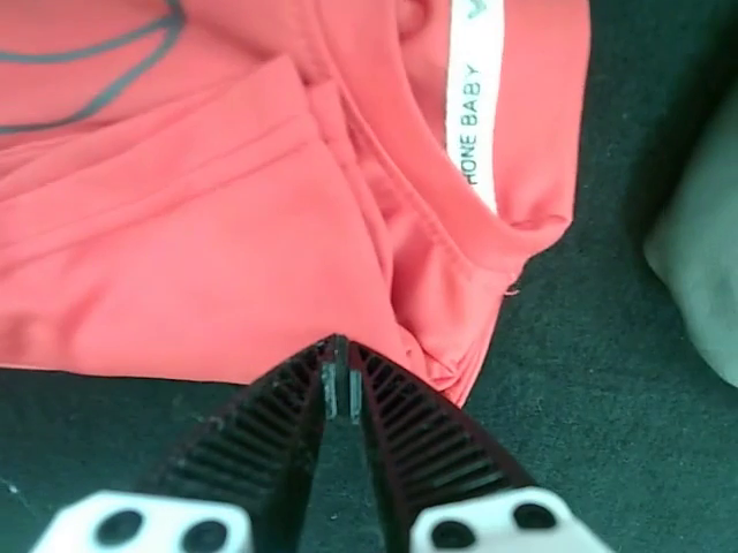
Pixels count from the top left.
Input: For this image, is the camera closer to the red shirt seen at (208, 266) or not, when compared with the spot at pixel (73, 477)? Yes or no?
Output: Yes.
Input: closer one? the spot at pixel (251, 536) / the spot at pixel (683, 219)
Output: The spot at pixel (251, 536).
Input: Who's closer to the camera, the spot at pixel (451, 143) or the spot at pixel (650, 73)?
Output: The spot at pixel (451, 143).
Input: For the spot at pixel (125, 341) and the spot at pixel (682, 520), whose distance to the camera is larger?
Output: The spot at pixel (682, 520).
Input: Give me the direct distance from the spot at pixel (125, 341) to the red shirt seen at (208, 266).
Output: 0.033 m.
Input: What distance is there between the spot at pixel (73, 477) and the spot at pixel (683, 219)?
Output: 0.229 m.
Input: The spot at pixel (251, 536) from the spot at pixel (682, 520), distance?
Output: 0.193 m.
